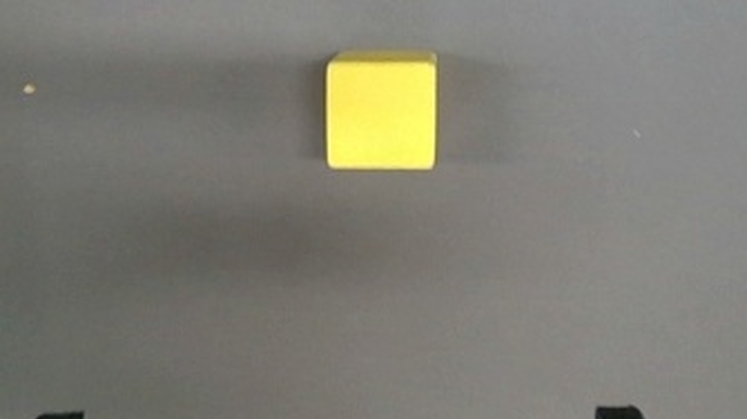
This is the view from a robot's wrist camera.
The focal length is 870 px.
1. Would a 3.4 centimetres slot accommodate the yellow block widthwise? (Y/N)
N.
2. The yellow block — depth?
40.2 centimetres.
